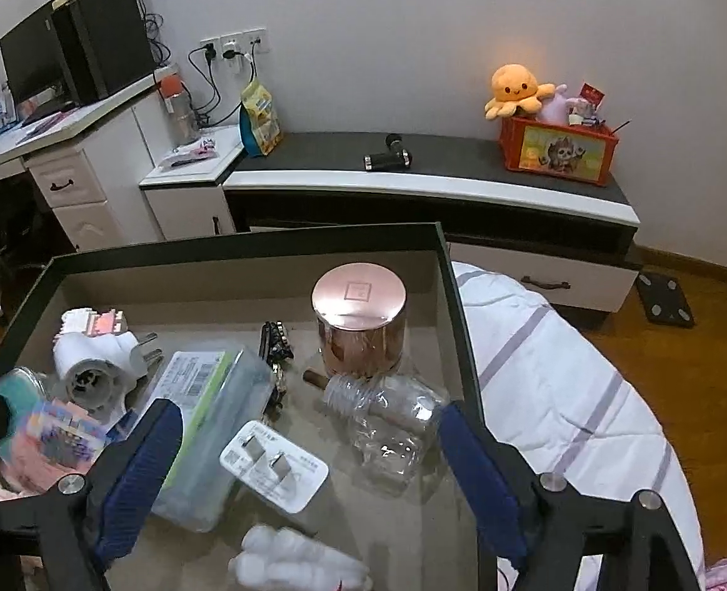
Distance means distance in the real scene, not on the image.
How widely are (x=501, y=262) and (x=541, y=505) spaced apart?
101.5 centimetres

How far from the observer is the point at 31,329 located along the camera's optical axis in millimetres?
195

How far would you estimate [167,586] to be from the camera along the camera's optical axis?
0.126m

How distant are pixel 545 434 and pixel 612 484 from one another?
5.1 cm

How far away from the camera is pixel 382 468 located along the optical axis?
173 millimetres

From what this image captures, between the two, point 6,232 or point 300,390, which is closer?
point 300,390

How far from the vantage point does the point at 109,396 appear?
0.180 meters

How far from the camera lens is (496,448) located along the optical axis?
8.6 cm

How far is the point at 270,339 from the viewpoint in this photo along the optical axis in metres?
0.217

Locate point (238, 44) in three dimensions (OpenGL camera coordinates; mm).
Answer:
(-377, 830, -1024)

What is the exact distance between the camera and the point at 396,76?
1056 millimetres

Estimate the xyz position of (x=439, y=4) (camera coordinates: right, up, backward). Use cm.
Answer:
(25.1, 82.9, -86.3)

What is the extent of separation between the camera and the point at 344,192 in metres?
0.962

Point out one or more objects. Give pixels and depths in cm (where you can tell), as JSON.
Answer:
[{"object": "low dark-topped cabinet", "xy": [442, 157], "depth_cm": 104.8}, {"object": "clear glass bottle", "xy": [392, 426]}, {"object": "red toy basket", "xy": [557, 151], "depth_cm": 91.7}, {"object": "jar", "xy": [360, 326], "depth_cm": 17.2}, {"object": "white striped bedsheet", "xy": [567, 408], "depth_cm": 18.8}, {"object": "white desk", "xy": [66, 145], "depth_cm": 76.8}]

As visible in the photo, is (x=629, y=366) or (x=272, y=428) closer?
(x=272, y=428)

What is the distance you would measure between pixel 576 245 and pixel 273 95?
1048mm

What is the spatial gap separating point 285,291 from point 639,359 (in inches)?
48.25

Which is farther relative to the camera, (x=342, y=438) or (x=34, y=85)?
(x=34, y=85)
